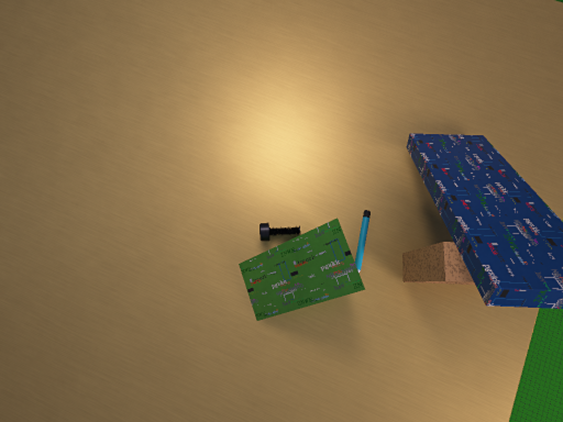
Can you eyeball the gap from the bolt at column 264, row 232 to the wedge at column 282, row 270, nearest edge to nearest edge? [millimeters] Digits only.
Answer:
7
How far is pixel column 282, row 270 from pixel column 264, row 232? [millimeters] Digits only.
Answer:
55
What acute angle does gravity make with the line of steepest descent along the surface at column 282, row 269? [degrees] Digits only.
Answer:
48
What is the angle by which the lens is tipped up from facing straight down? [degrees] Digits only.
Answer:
12
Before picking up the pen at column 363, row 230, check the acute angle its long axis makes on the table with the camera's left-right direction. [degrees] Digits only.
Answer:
78
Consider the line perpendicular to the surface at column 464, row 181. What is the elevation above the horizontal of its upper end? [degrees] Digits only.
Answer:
49
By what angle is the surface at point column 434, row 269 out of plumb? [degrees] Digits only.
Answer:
0
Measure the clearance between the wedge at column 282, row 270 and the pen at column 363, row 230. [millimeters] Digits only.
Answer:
9
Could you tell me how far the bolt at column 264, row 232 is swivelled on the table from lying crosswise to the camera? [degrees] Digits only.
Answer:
2
